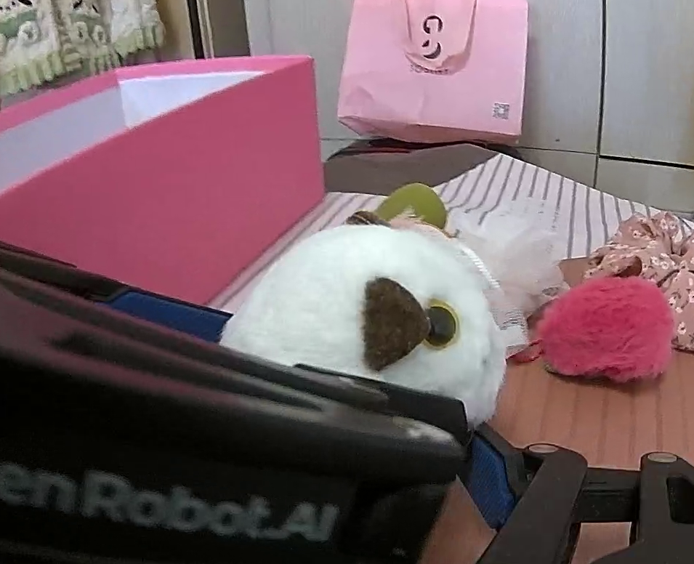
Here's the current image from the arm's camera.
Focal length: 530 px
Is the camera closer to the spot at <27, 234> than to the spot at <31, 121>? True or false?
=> true
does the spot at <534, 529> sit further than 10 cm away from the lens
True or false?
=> false
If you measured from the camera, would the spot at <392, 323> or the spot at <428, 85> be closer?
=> the spot at <392, 323>
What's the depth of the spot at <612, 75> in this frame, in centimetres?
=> 86 cm
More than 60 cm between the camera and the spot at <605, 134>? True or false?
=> true
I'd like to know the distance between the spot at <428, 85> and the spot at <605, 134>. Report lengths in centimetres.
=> 36 cm
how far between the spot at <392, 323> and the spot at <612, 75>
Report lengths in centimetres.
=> 97 cm
